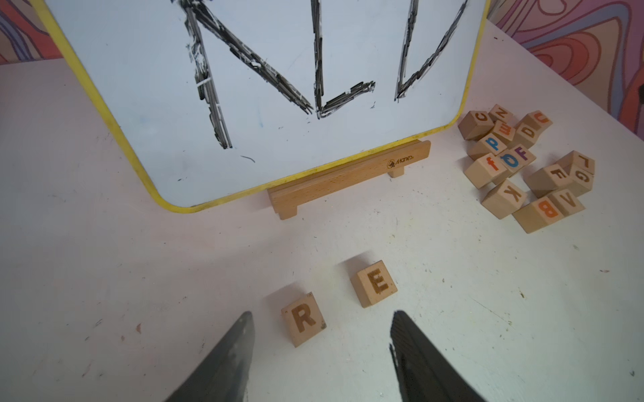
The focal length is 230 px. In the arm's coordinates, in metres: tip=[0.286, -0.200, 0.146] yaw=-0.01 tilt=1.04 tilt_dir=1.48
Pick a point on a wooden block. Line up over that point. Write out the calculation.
Wooden block: pixel (303, 316)
Spot straight below the gripper: (305, 337)
Gap right in the picture ≈ -0.003 m
Gap up in the picture ≈ 0.015 m
Picture right, in the arm's axes = (cos(yaw), sin(yaw)) = (cos(-0.01), sin(-0.01)) = (1.000, -0.010)
Picture up, in the arm's axes = (-sin(yaw), cos(yaw)) = (0.010, 1.000)
Move = gap right × picture right + gap up × picture up = -0.003 × (1.000, -0.010) + 0.015 × (0.010, 1.000) = (-0.003, 0.015) m
Target = tip + move = (0.286, -0.200) + (-0.003, 0.015) = (0.283, -0.185) m
Length of the move = √((-0.003)² + 0.015²) = 0.015 m
Lined up before the move (within 0.02 m)? 0.015 < 0.02, so yes
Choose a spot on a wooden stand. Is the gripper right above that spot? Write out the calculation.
Wooden stand: pixel (287, 196)
Spot straight below the gripper: (305, 337)
Gap right in the picture ≈ -0.024 m
Gap up in the picture ≈ 0.105 m
Picture right, in the arm's axes = (cos(yaw), sin(yaw)) = (cos(-0.01), sin(-0.01)) = (1.000, -0.010)
Picture up, in the arm's axes = (-sin(yaw), cos(yaw)) = (0.010, 1.000)
Move = gap right × picture right + gap up × picture up = -0.024 × (1.000, -0.010) + 0.105 × (0.010, 1.000) = (-0.023, 0.105) m
Target = tip + move = (0.286, -0.200) + (-0.023, 0.105) = (0.263, -0.095) m
Length of the move = √((-0.023)² + 0.105²) = 0.107 m
Lined up (within 0.02 m)? 0.107 ≥ 0.02, so no
